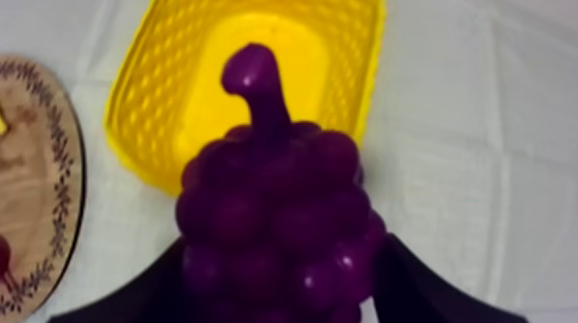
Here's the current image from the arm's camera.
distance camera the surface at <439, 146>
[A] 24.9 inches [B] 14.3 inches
[B] 14.3 inches
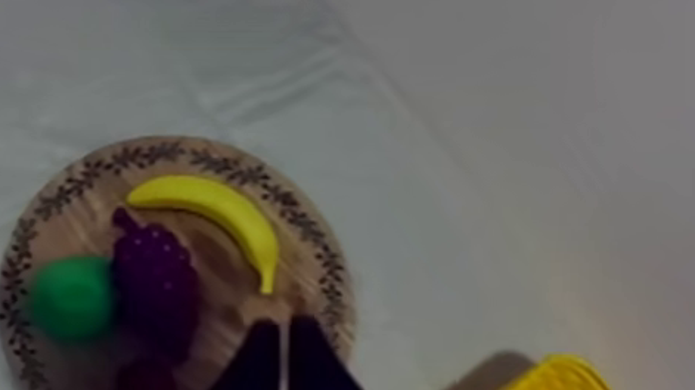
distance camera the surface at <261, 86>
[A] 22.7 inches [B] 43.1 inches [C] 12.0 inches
[A] 22.7 inches
